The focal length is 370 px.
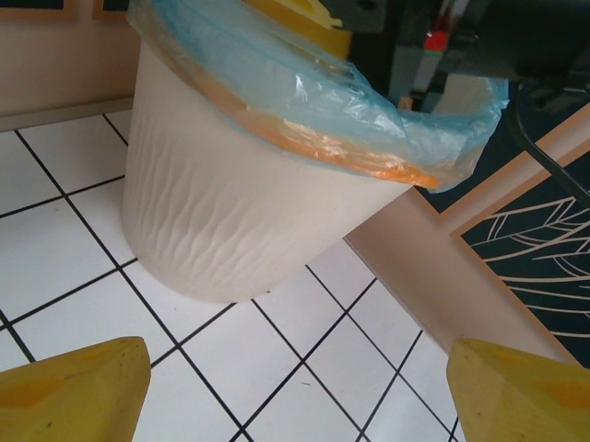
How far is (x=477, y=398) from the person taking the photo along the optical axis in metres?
0.080

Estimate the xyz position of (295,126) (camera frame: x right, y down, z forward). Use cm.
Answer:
(0.1, -5.0, 18.7)

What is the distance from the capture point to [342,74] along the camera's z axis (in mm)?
170

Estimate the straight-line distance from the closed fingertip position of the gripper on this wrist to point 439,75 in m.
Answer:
0.120

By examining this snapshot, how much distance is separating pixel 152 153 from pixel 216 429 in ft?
0.830

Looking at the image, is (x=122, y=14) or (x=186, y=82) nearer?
(x=186, y=82)

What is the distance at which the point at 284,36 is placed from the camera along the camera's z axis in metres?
0.169

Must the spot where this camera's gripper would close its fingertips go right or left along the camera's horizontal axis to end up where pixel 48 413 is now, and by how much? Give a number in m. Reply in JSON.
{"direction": "left", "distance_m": 0.041}

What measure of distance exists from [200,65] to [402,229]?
1.467 ft

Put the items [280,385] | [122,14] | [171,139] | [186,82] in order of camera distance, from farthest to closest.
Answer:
[122,14] > [280,385] > [171,139] > [186,82]

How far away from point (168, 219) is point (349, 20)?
0.755ft

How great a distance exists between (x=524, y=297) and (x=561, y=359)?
101mm

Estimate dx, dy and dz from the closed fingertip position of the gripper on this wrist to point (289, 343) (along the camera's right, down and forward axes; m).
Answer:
(-0.005, 0.105, 0.324)

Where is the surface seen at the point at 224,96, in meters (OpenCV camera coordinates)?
(-0.036, -0.067, 0.191)

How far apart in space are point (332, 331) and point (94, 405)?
408mm

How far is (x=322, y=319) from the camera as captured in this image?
0.459 meters

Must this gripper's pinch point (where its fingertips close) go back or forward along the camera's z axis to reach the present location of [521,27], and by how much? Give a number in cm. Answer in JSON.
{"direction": "forward", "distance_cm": 2.2}

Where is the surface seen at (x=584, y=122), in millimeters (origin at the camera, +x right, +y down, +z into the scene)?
(317, -110, 394)

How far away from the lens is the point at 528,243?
0.471 m

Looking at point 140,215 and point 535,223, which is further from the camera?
point 535,223

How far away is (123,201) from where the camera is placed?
1.241ft

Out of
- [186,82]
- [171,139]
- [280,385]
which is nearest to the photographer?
[186,82]

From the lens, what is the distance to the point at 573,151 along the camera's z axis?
0.408 metres

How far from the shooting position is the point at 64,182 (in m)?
0.392

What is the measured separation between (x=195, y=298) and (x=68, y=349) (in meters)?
0.122

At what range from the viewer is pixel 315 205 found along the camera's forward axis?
9.51 inches

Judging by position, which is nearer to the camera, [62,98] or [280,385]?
[280,385]
